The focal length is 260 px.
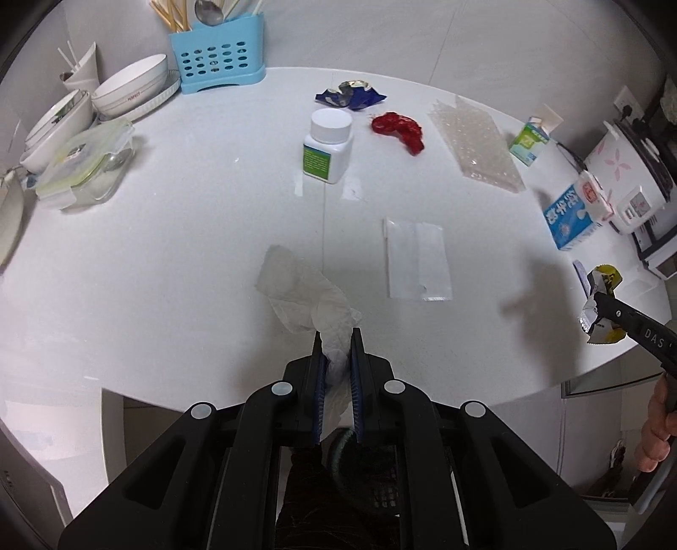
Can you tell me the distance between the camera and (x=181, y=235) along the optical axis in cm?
21.5

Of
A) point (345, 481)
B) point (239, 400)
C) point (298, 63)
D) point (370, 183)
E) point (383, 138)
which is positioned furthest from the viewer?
point (345, 481)

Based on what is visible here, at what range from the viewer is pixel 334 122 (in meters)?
0.199

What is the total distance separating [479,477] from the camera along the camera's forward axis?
0.041 m

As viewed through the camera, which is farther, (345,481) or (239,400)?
(345,481)

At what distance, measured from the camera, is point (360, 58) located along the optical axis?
1.171ft

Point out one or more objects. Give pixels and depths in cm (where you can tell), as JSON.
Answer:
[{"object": "crumpled white tissue", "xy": [305, 292], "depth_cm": 12.7}, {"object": "blue foil wrapper", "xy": [351, 95], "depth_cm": 29.6}, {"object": "flat clear plastic bag", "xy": [417, 258]}, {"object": "white pill bottle", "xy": [328, 146], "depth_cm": 21.3}, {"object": "red net scrap", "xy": [400, 129]}]

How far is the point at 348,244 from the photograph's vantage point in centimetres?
22.9

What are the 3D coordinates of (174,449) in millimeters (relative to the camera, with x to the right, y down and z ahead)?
(-43, 46, 48)

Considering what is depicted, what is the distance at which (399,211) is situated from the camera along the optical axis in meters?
0.251

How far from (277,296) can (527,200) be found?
1.234 feet

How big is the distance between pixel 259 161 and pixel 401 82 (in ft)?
1.164

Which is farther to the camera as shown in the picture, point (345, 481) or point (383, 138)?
point (345, 481)

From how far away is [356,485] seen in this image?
48.0 cm

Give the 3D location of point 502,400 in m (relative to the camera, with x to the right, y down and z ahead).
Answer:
(0.154, 0.113, 0.186)

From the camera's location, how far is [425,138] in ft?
1.026

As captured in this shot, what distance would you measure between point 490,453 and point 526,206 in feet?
1.217

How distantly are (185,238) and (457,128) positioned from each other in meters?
0.373
